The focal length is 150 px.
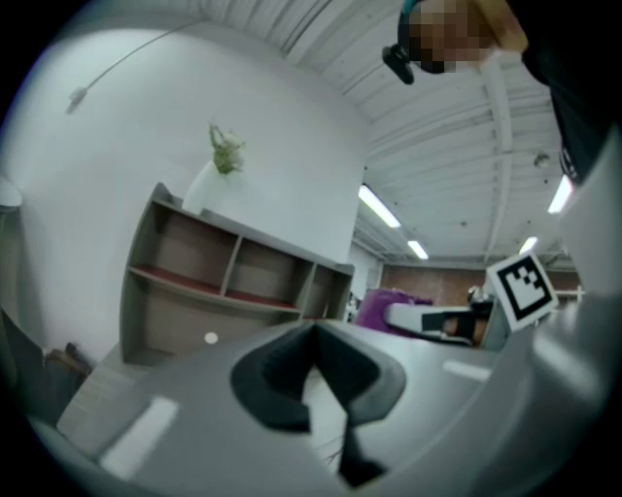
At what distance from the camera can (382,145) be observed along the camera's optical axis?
1448 millimetres

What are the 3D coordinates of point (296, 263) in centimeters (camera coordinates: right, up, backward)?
(-7.3, -7.3, -70.2)

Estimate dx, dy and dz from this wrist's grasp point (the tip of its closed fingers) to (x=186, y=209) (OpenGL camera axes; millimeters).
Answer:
(-391, 174, -247)

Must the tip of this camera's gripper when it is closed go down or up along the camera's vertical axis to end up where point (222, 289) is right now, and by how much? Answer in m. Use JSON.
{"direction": "down", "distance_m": 0.075}

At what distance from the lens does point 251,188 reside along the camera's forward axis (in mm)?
581

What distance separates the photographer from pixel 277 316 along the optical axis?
636 millimetres

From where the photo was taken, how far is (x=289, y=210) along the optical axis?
2.255 ft

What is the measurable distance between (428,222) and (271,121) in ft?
10.936

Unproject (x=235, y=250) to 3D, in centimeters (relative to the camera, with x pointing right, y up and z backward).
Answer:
(-23.9, -0.8, -42.8)

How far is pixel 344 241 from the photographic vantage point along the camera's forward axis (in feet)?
2.966

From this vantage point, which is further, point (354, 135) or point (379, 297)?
point (354, 135)

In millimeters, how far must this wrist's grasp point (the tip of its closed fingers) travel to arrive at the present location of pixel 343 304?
663

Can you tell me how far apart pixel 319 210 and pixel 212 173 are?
54.1 cm

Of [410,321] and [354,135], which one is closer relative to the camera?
[410,321]

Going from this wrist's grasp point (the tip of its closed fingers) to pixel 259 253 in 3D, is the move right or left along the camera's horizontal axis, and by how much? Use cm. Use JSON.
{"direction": "left", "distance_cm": 23.3}

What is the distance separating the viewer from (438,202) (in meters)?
1.961

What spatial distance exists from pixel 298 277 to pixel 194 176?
2.007ft

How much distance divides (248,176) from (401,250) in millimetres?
5120

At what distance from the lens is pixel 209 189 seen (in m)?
0.412

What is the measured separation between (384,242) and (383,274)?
209.9 cm

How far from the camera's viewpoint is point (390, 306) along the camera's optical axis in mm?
173

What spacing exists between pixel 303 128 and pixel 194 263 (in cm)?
91.1

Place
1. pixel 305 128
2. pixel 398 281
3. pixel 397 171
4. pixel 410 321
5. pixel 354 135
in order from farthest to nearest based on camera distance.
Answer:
pixel 398 281 → pixel 397 171 → pixel 354 135 → pixel 305 128 → pixel 410 321

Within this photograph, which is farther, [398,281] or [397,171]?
[398,281]

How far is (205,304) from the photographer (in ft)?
1.533

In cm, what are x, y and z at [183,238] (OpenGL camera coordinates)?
(-46.6, 3.7, -42.9)

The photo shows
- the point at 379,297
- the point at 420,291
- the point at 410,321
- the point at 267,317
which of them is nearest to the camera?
the point at 410,321
